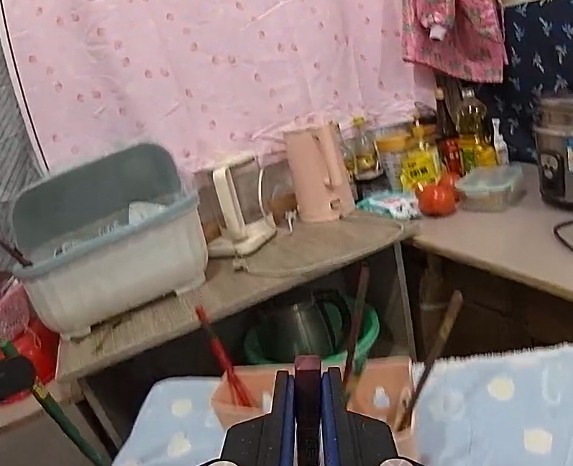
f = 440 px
- camera range to pixel (546,84): 1107 millimetres
- estimated depth of pixel (503,216): 954 millimetres
- range pixel (226,195) to pixel (420,183): 528 millimetres
- depth to pixel (313,297): 1055 millimetres
- pixel (226,195) vs pixel (528,252) depth delta: 245 millimetres
- which farther pixel (523,213) or pixel (420,183): Pixel (420,183)
